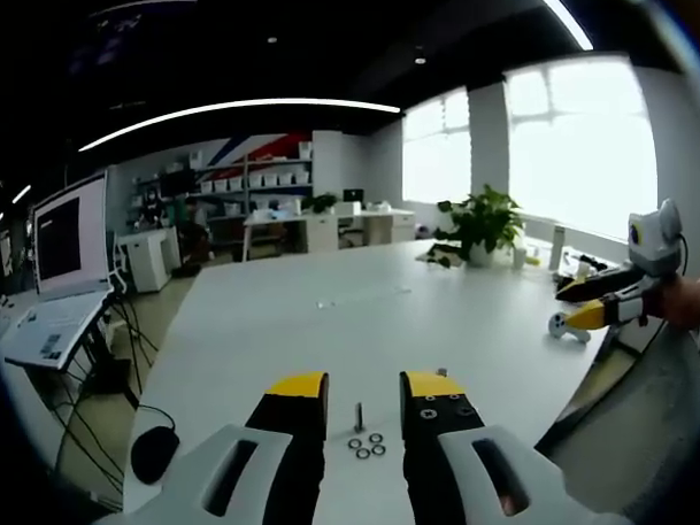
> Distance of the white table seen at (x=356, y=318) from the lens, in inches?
Roughly 23.9 inches
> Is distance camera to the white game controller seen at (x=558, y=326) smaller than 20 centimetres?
Nope
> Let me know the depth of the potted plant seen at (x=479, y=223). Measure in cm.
Roughly 89.2 centimetres
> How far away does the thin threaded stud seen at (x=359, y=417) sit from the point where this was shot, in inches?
Roughly 10.9 inches
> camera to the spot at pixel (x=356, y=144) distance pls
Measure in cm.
Roughly 545.8 centimetres
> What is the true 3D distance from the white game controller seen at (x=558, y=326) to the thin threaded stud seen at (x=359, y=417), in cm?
Roughly 52.8 centimetres
